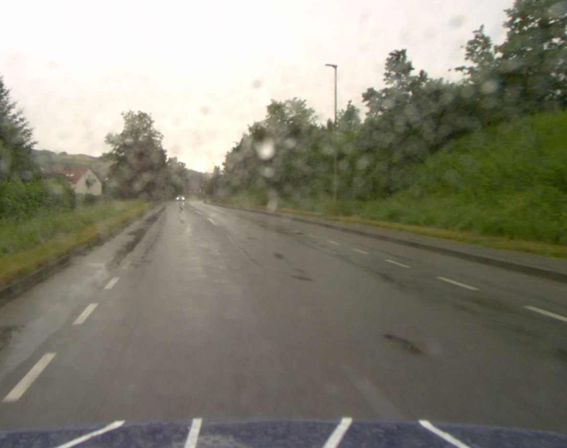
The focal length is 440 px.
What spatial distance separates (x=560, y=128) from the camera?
18940 millimetres

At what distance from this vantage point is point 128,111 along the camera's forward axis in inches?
2651

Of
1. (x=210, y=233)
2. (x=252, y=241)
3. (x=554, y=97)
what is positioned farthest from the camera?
(x=554, y=97)

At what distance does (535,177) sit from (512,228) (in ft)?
12.2

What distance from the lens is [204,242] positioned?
47.2 feet

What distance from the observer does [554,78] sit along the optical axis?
27.3m

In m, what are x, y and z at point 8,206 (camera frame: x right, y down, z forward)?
(-11.02, -0.67, 15.95)

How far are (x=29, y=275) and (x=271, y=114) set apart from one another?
129 feet

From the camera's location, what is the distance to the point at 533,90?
83.7 ft

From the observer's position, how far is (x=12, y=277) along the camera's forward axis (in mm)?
6958

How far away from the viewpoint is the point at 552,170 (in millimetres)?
14158

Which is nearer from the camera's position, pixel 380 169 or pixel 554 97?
pixel 380 169

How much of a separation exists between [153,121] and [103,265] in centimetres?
6534

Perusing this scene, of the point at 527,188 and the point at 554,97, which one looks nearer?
the point at 527,188

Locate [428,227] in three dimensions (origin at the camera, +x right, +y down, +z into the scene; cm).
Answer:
(455, 6, 1597)

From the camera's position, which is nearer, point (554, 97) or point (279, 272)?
point (279, 272)

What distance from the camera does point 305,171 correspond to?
36367 millimetres

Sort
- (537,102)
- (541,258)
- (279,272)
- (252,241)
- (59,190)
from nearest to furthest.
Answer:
1. (279,272)
2. (541,258)
3. (252,241)
4. (59,190)
5. (537,102)

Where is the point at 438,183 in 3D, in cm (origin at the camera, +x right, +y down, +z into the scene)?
(644, -184, 2089)

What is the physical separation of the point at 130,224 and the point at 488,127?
63.7 ft

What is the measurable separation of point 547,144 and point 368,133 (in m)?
12.4

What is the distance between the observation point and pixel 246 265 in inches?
396

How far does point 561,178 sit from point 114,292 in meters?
12.2
